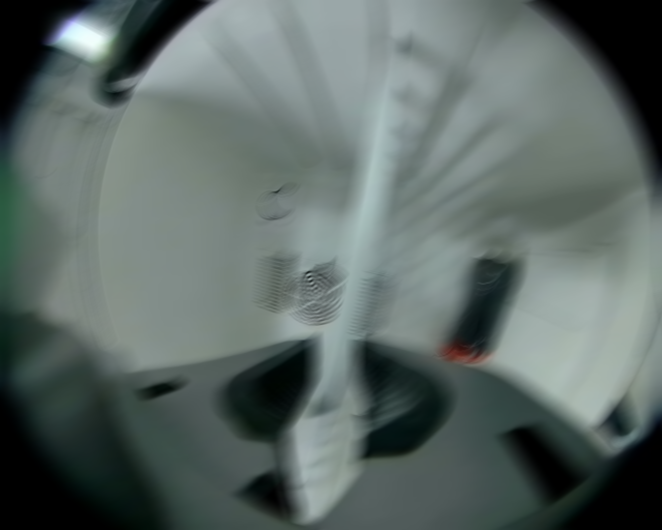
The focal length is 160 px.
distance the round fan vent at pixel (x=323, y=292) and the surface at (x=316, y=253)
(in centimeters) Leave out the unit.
5.5

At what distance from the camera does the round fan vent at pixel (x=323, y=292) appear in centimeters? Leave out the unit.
21.1

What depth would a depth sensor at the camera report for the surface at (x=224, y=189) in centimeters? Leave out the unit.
16.1

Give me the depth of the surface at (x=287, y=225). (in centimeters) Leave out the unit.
21.7

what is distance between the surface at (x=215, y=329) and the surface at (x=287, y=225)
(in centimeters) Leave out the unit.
18.8

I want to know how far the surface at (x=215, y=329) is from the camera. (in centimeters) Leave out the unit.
18.8

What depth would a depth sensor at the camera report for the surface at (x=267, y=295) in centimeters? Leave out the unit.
23.7

